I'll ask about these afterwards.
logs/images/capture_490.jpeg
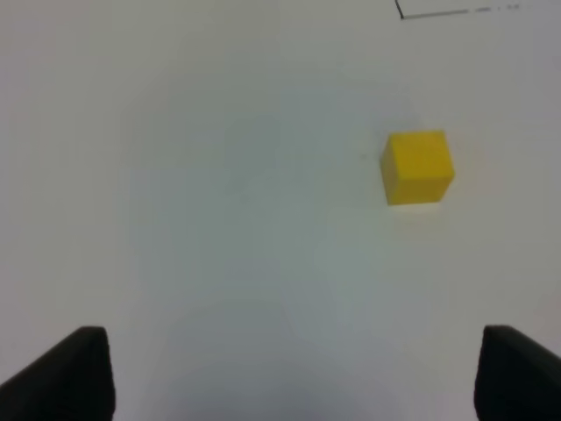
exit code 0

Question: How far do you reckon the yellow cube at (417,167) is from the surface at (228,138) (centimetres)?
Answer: 14.3

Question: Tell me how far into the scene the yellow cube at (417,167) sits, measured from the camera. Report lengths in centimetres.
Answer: 35.4

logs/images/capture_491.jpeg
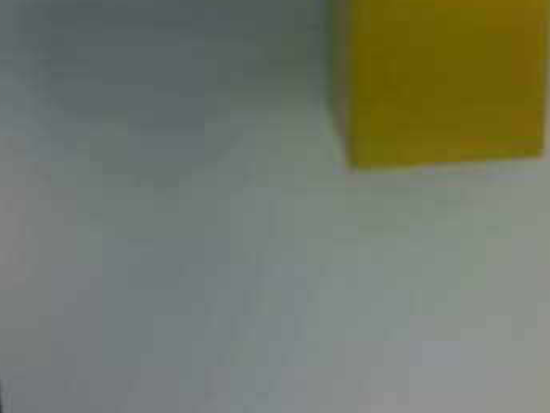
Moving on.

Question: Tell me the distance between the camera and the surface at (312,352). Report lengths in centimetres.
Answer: 24.0

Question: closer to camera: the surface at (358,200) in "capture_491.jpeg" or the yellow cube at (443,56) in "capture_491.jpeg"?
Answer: yellow cube at (443,56) in "capture_491.jpeg"

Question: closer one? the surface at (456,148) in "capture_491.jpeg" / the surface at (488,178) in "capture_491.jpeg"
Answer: surface at (456,148) in "capture_491.jpeg"

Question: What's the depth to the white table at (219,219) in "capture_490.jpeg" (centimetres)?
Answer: 36.8

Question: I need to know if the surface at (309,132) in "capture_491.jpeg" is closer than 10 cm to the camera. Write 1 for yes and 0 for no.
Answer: 0

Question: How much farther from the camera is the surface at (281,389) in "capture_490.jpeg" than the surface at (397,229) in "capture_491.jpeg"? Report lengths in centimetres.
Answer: 8.2

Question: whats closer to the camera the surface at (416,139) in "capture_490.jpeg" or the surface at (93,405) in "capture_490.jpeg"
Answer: surface at (93,405) in "capture_490.jpeg"

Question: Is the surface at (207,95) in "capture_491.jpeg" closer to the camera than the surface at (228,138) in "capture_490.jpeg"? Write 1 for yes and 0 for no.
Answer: 1

